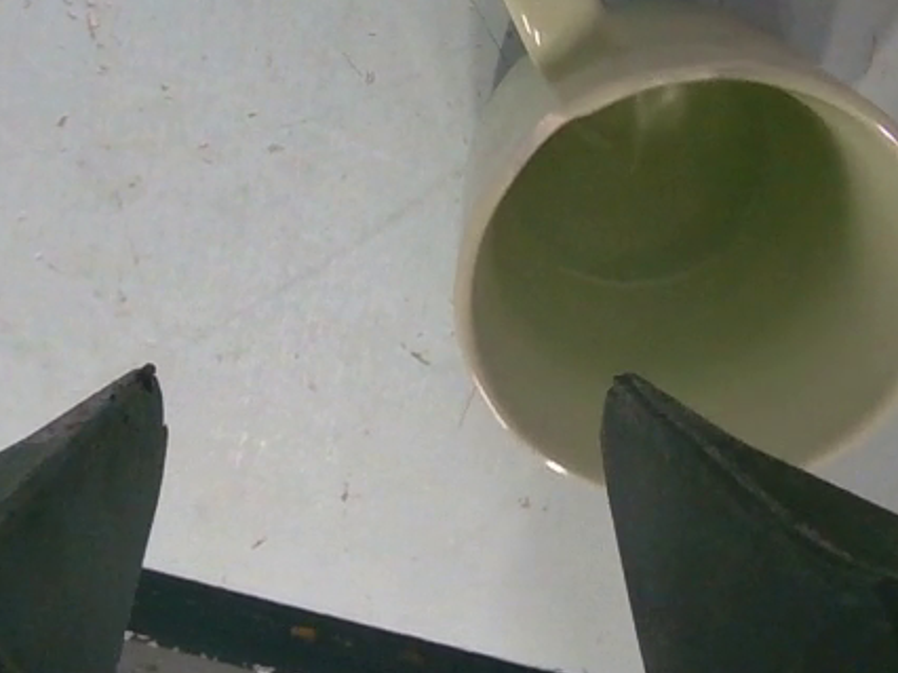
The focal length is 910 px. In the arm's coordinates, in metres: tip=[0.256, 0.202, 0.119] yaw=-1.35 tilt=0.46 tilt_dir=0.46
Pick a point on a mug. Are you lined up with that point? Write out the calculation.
Mug: at (703, 241)
Going straight down, the gripper lands at: (431, 173)
Offset right in the image ≈ 0.074 m
Offset up in the image ≈ -0.014 m
Image right, in the arm's axes = (cos(yaw), sin(yaw)) = (cos(-1.35), sin(-1.35)) = (0.219, -0.976)
Image up, in the arm's axes = (-sin(yaw), cos(yaw)) = (0.976, 0.219)
Move = offset right · image right + offset up · image up = 0.074 · (0.219, -0.976) + (-0.014) · (0.976, 0.219) = (0.003, -0.075) m
New position = tip + move = (0.256, 0.202) + (0.003, -0.075) = (0.259, 0.127) m
Distance to move = √(0.003² + (-0.075)²) = 0.075 m
Lined up (within 0.02 m)? 0.075 ≥ 0.02, so no
